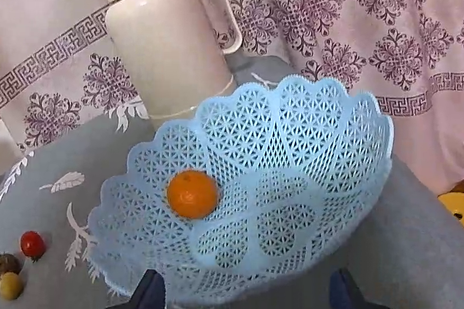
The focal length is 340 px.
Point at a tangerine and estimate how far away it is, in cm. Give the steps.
Position in the image: (191, 193)
Endpoints: (174, 176), (211, 213)
Apparent span = √((211 - 174)² + (213 - 176)²) = 52 px
Physical span ≈ 4.0 cm
Depth = focal length × physical span / apparent span = 340 × 4.0 / 52 = 26.2 cm
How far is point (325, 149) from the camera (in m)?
0.256
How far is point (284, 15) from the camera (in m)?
0.549
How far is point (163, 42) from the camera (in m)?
0.346
